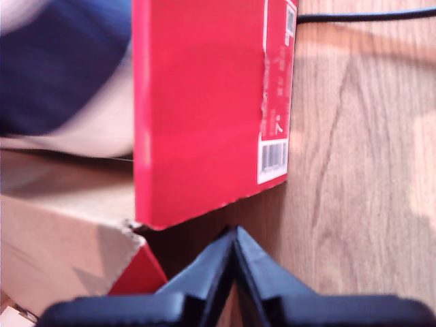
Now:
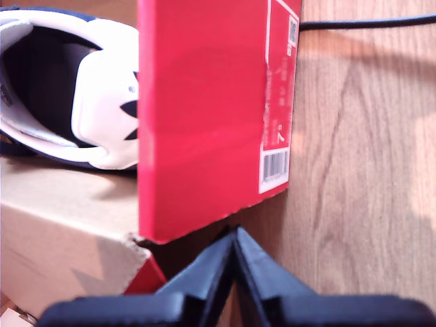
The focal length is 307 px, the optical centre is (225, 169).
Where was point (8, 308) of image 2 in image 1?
[8, 307]
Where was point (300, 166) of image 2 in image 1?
[299, 163]
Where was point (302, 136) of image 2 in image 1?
[300, 133]
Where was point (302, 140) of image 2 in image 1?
[300, 137]
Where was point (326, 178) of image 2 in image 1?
[324, 176]
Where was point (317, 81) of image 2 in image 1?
[315, 78]
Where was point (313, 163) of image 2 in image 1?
[311, 160]
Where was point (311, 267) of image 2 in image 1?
[309, 264]
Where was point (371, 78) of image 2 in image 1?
[370, 74]
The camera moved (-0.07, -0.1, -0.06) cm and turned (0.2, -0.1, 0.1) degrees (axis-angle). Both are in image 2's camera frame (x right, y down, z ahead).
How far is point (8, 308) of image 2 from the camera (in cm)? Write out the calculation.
Same point in image 1: (8, 307)
Lens distortion: small
Corrected for the turn = (8, 307) rotated by (-0.2, 0.1, -0.1) degrees = (9, 308)
Shift in x = 9 - 8 = 1 px, too small to triangulate
Estimated depth: about 32.6 cm
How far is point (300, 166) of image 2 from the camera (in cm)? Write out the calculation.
Same point in image 1: (299, 163)
Lens distortion: small
Corrected for the turn = (299, 163) rotated by (-0.2, 0.1, -0.1) degrees = (300, 164)
Shift in y = 164 - 166 = -2 px, too small to triangulate
Estimated depth: about 17.7 cm
